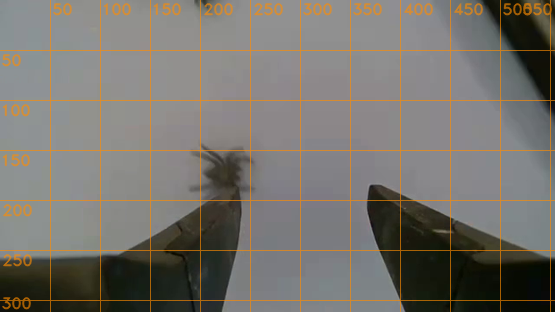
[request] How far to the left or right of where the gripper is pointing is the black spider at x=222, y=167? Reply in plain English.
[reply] In the left-right direction, the black spider at x=222, y=167 is displaced from the claw by 4.0 centimeters to the left.
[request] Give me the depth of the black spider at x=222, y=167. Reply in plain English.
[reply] Relative to the camera, the black spider at x=222, y=167 sits at a depth of 15.5 centimeters.
